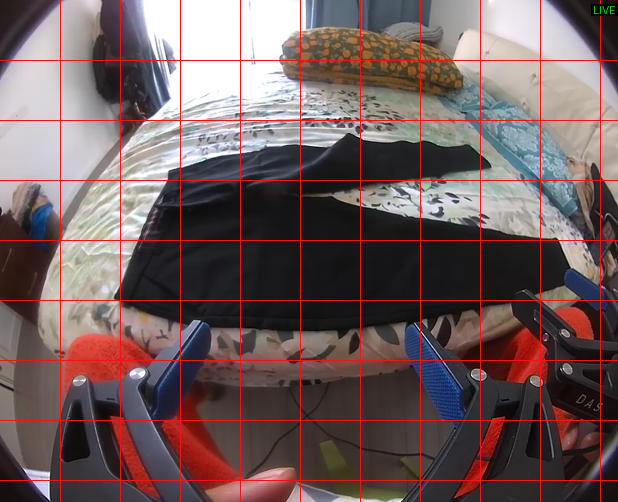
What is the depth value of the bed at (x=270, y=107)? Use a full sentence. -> Measured from the camera, the bed at (x=270, y=107) is 715 millimetres away.
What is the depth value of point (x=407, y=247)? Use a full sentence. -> The range from the camera to point (x=407, y=247) is 358 millimetres.
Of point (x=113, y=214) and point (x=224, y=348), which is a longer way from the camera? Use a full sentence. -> When point (x=113, y=214) and point (x=224, y=348) are compared by camera distance, the farther is point (x=113, y=214).
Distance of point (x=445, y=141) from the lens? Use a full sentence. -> From the viewpoint of this photo, point (x=445, y=141) is 635 millimetres away.
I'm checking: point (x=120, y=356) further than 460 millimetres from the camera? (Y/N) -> N
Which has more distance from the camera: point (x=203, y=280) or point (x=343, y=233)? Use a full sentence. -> Ranking point (x=343, y=233) and point (x=203, y=280) by depth, the farther comes out as point (x=343, y=233).
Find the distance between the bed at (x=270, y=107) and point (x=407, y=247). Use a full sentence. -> The actual distance between the bed at (x=270, y=107) and point (x=407, y=247) is close to 680 millimetres.
